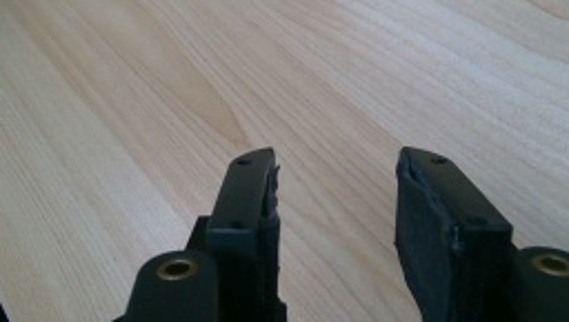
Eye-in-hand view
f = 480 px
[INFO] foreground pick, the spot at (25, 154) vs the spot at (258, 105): The spot at (258, 105).
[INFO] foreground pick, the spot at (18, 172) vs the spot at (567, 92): The spot at (567, 92).
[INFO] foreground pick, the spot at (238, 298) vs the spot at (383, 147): The spot at (238, 298).
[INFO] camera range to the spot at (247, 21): 213 mm.
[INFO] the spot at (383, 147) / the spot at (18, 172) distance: 172 mm.
